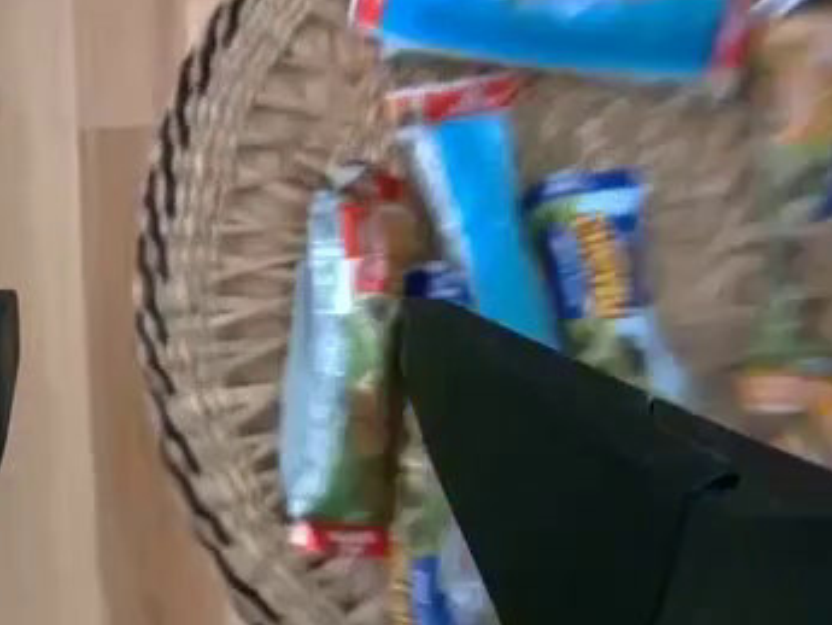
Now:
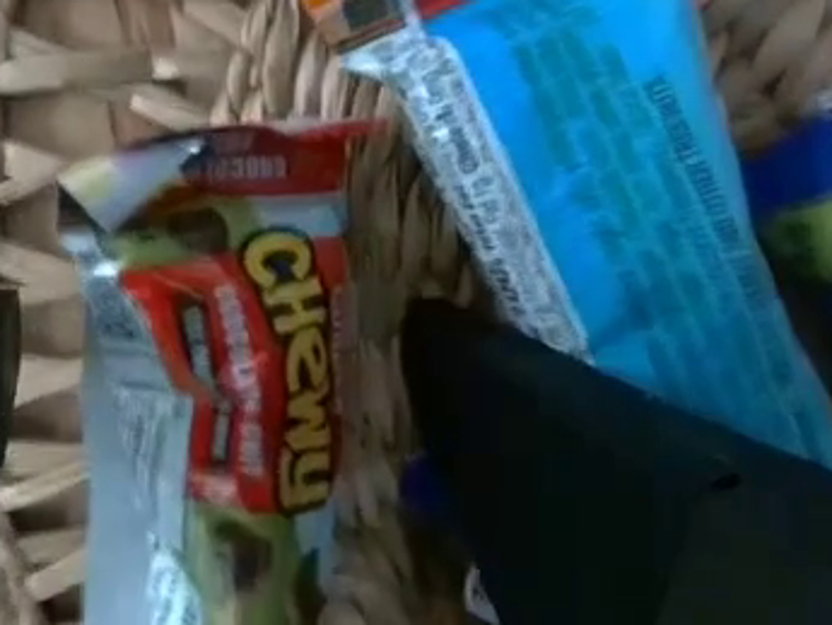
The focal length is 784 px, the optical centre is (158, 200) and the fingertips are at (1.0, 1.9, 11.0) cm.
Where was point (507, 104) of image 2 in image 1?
[450, 159]
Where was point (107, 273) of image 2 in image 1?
[329, 207]
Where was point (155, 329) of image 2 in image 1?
[344, 230]
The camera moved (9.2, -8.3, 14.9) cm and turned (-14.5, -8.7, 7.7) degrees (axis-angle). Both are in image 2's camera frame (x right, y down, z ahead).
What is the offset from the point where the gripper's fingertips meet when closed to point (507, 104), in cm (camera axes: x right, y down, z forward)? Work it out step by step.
Match in image 1: (450, 159)
Lens distortion: small
Without the rotation = (450, 159) rotated by (14.5, 8.7, -7.7) degrees = (593, -112)
Disparity in y = -112 - 104 = -216 px
Pixels from centre = -112 - 200 = -312 px
Depth = (focal length * move down - pixels from centre * move ahead) / disparity = (784 * (-8.3) - (-312) * 14.9) / (-216) = (-6507.2 - (-4648.8)) / (-216) = -1858.4 / (-216) = 8.6 cm
Right of the camera = (x - centre x) * depth / focal length = (507 - 158) * 8.6 / 784 = 3.8 cm
Down from the camera = (y - centre y) * depth / focal length = (104 - 200) * 8.6 / 784 = -1.1 cm
Offset = (right, down, depth) - fingertips = (3.8, -1.1, 8.6) - (1.0, 1.9, 11.0) = (2.8, -3.0, -2.4) cm
Between the fingers? no
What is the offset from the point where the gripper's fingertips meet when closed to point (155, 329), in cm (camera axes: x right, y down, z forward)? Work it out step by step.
Match in image 1: (344, 230)
Lens distortion: small
Without the rotation = (344, 230) rotated by (14.5, 8.7, -7.7) degrees = (472, -11)
Disparity in y = -11 - 329 = -340 px
Pixels from centre = -11 - 200 = -211 px
Depth = (focal length * move down - pixels from centre * move ahead) / disparity = (784 * (-8.3) - (-211) * 14.9) / (-340) = (-6507.2 - (-3143.9)) / (-340) = -3363.3 / (-340) = 9.9 cm
Right of the camera = (x - centre x) * depth / focal length = (155 - 158) * 9.9 / 784 = 0.0 cm
Down from the camera = (y - centre y) * depth / focal length = (329 - 200) * 9.9 / 784 = 1.6 cm
Offset = (right, down, depth) - fingertips = (0.0, 1.6, 9.9) - (1.0, 1.9, 11.0) = (-1.0, -0.3, -1.1) cm
Between the fingers? yes
